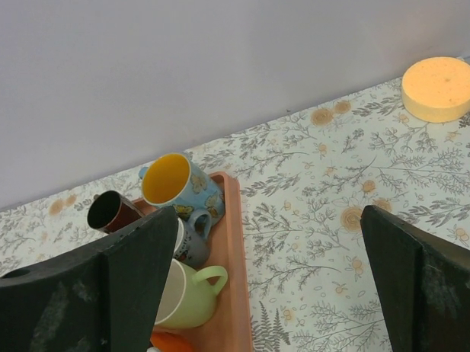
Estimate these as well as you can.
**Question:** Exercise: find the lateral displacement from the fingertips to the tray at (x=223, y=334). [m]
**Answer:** Left 0.064 metres

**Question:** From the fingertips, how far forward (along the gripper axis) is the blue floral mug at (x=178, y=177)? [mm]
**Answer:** 238 millimetres

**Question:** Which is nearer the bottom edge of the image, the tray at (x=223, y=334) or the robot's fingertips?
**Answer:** The tray at (x=223, y=334)

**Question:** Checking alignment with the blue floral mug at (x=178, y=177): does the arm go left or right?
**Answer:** Left

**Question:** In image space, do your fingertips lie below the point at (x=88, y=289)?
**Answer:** No

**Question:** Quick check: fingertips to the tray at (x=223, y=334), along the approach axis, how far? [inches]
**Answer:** 1.4 inches

